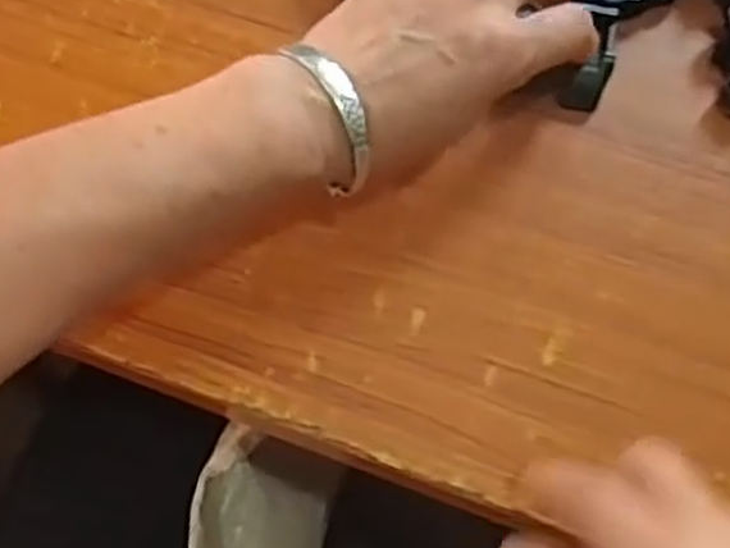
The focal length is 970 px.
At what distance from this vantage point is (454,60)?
383mm

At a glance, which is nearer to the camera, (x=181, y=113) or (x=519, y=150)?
(x=181, y=113)

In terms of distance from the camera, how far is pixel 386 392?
0.419 m

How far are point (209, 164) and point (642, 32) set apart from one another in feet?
0.814

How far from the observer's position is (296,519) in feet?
1.718

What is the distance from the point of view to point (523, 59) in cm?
39.0

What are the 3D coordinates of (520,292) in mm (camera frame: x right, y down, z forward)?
(66, 7, 436)

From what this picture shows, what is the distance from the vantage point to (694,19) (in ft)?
1.598

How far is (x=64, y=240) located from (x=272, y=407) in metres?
0.129

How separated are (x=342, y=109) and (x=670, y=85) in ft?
0.618

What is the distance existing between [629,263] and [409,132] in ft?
0.408

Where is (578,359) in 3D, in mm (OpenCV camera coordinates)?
(88, 35, 428)

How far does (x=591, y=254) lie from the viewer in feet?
1.459

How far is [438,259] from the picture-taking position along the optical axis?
440 mm

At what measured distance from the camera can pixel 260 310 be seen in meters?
0.425

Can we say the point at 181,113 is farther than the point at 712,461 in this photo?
No

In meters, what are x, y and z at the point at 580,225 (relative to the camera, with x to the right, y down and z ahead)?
(0.095, -0.023, 0.450)

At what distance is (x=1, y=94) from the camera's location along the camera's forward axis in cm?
44.4

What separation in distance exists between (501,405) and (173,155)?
6.89 inches

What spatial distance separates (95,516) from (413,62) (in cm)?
33.5
